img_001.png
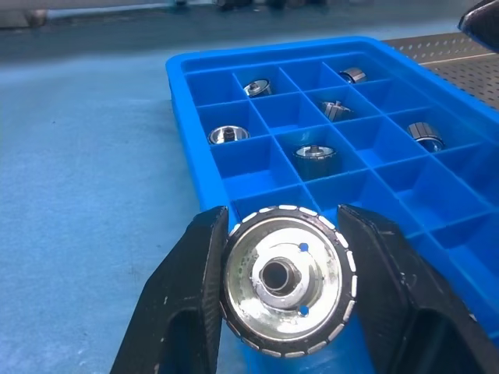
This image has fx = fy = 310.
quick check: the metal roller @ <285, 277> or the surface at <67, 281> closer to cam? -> the metal roller @ <285, 277>
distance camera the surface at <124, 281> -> about 7.5 inches
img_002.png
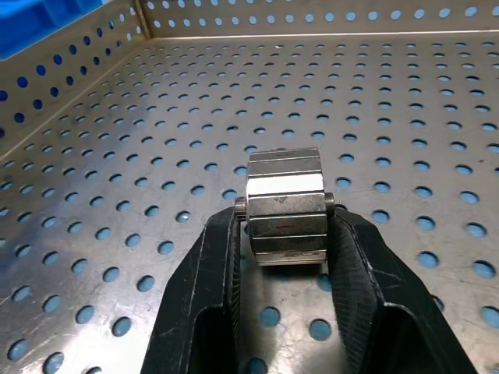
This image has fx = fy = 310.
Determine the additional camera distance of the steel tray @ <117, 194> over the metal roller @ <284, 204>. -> about 2.1 inches
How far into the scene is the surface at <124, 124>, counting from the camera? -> about 7.1 inches
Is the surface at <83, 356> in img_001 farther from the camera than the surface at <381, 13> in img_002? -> no
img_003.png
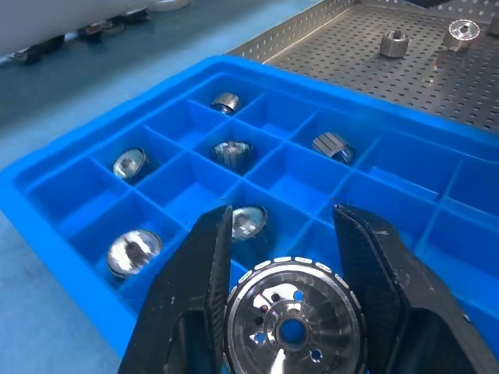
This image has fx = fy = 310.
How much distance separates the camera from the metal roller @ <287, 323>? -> about 3.2 inches
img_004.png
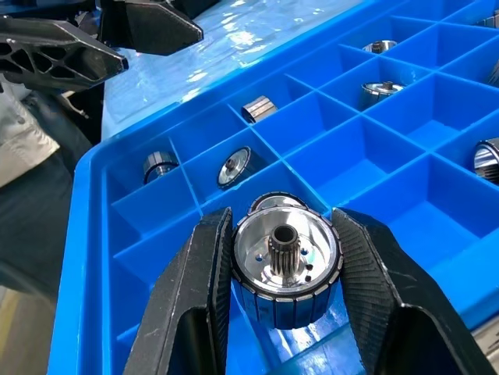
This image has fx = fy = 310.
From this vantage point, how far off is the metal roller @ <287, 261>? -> about 3.2 inches
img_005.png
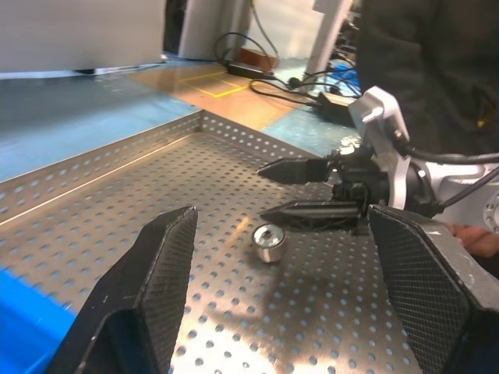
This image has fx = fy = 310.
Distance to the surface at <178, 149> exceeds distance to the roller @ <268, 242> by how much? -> about 6.3 inches
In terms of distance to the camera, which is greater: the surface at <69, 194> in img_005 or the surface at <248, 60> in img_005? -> the surface at <248, 60> in img_005
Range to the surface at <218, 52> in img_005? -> about 40.6 inches
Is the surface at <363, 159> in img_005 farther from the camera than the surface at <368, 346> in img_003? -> yes
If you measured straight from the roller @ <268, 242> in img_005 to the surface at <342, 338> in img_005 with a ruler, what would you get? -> about 4.1 inches
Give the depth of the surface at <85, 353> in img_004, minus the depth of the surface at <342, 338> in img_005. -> -5.6 inches
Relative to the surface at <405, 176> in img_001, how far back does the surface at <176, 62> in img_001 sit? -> about 2.3 inches
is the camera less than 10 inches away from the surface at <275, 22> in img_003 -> no
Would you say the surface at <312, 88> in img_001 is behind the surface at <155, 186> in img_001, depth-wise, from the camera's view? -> yes
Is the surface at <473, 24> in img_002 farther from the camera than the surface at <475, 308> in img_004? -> yes
